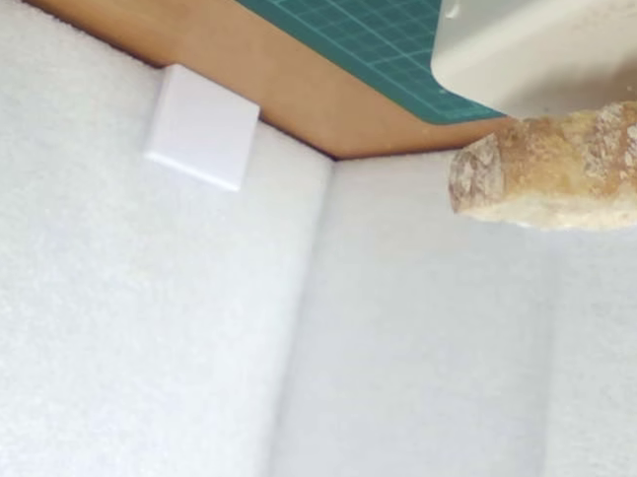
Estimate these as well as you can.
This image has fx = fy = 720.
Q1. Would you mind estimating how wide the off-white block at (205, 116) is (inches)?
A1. 3.1 inches

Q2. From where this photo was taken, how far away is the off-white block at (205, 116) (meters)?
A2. 0.532 meters

